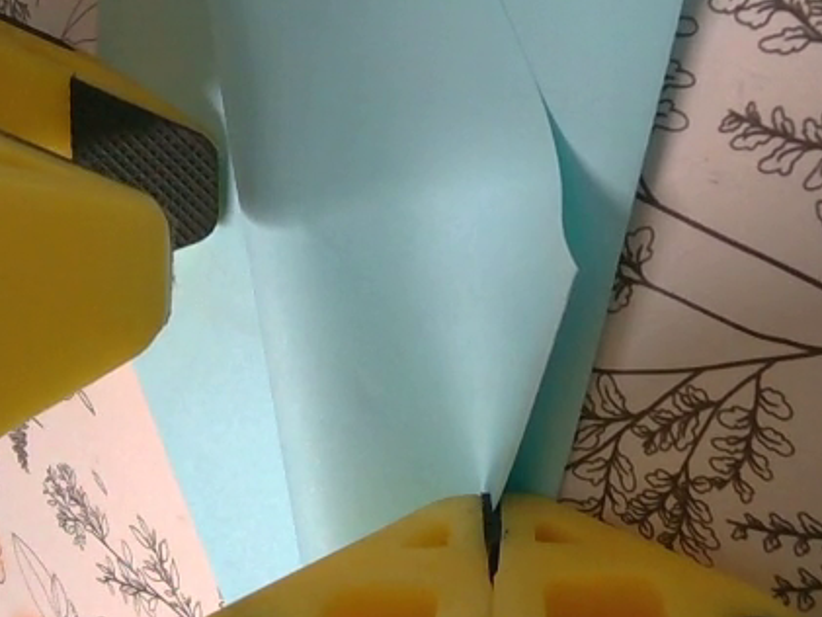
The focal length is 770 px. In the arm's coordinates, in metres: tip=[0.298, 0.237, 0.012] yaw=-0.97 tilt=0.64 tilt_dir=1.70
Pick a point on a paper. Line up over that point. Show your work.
Paper: pixel (379, 166)
Spot straight below the gripper: (503, 524)
Offset right in the picture: about -0.015 m
Offset up in the picture: about 0.044 m
Picture right, in the arm's axes = (cos(yaw), sin(yaw)) = (cos(-0.97), sin(-0.97)) = (0.565, -0.825)
Picture up, in the arm's axes = (-sin(yaw), cos(yaw)) = (0.825, 0.565)
Move = offset right * picture right + offset up * picture up = -0.015 * (0.565, -0.825) + 0.044 * (0.825, 0.565) = (0.028, 0.037) m
New position = tip + move = (0.298, 0.237) + (0.028, 0.037) = (0.326, 0.274) m
Length of the move = sqrt(0.028^2 + 0.037^2) = 0.046 m
Lined up before moving (within 0.02 m)? 0.046 >= 0.02, so no
